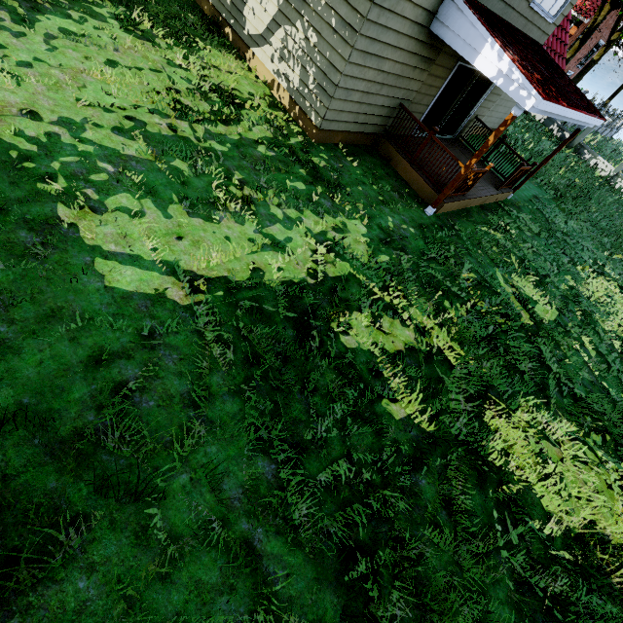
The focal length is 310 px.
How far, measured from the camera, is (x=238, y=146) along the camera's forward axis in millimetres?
6711

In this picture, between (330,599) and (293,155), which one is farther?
(293,155)

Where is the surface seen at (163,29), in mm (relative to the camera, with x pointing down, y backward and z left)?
(-7252, -8016, 3820)

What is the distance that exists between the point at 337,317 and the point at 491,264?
5650 millimetres

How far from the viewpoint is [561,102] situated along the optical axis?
262 inches

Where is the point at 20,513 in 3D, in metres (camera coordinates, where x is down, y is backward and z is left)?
(1.69, -2.61, 2.43)

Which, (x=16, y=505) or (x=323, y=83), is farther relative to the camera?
(x=323, y=83)

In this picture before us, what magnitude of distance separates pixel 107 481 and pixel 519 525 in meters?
5.29

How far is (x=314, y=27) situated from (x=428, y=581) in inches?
403

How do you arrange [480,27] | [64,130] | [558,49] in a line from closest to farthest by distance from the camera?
[64,130]
[480,27]
[558,49]

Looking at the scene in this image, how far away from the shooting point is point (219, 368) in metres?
3.94

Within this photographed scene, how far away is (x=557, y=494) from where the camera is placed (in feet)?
15.4

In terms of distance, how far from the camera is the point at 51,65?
18.8ft

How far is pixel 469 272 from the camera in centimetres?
773

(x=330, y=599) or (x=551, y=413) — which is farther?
(x=551, y=413)

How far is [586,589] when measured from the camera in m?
4.30

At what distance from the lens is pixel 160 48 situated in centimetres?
762

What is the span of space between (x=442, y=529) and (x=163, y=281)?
16.0 feet

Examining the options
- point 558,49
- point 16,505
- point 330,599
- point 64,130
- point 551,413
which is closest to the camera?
point 16,505

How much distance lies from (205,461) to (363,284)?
3.94 metres

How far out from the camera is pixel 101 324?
3.66 meters

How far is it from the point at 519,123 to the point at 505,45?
17270 millimetres

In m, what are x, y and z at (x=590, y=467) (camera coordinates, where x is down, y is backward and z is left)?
(2.84, -5.65, -5.06)
